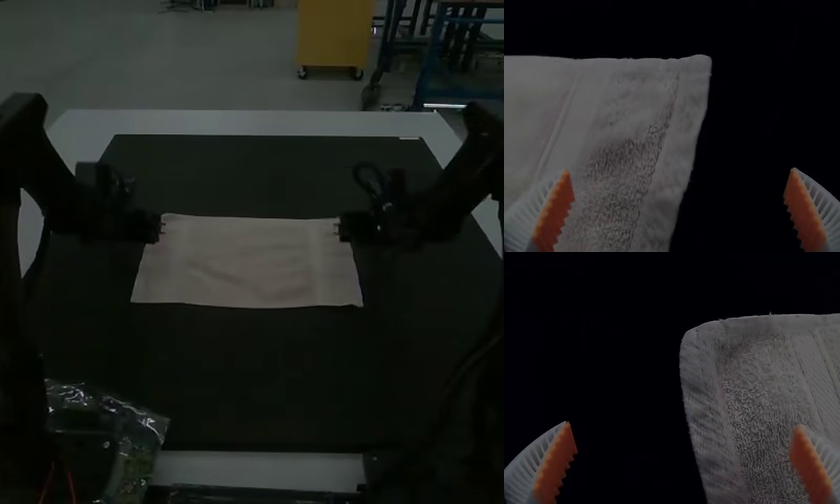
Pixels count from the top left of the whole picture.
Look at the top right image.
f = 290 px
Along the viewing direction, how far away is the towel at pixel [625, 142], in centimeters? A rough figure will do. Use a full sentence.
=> In this image, the depth of the towel at pixel [625, 142] is roughly 16 cm.
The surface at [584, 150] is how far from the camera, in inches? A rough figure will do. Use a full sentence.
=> In camera coordinates, the surface at [584, 150] has a depth of 6 in.
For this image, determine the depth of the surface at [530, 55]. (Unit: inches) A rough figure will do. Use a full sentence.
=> Looking through the camera, the surface at [530, 55] is about 8 in away.
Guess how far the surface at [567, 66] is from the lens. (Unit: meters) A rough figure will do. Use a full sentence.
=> Measured from the camera, the surface at [567, 66] is 0.19 m away.
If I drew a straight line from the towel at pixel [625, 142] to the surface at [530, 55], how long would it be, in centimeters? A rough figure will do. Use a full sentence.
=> The real-world distance between the towel at pixel [625, 142] and the surface at [530, 55] is approximately 13 cm.
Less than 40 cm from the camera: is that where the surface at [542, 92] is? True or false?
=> True.
